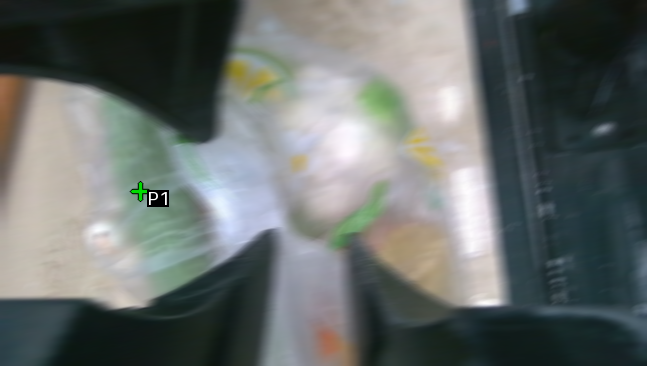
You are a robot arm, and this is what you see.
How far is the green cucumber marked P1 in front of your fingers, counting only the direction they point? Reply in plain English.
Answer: Moving straight along its axis, the tool tip reaches the level of the green cucumber marked P1 after 0.056 metres.
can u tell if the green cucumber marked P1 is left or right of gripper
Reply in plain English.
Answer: The green cucumber marked P1 is positioned to the gripper's left.
